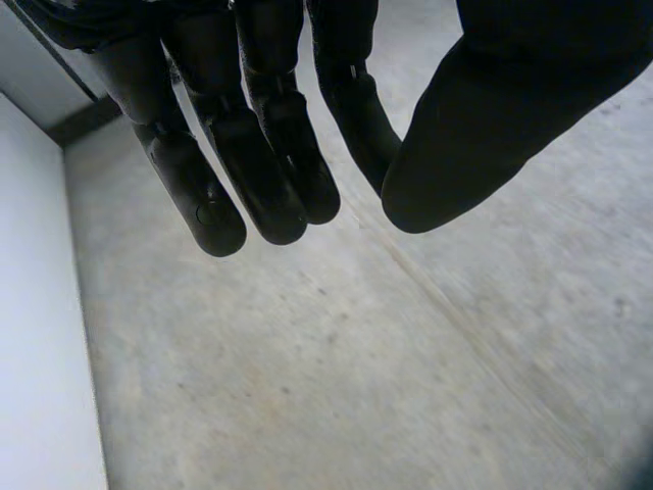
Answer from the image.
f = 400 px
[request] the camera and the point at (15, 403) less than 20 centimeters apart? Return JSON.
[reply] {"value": false}
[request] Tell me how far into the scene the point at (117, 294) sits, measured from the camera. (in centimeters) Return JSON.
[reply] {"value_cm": 80.9}
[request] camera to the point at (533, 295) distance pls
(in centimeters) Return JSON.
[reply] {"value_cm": 58.2}
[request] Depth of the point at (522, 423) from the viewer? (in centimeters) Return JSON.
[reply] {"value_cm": 49.8}
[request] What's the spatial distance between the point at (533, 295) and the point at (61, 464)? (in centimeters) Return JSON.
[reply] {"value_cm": 71.9}
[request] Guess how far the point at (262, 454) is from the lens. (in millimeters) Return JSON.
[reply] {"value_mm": 561}
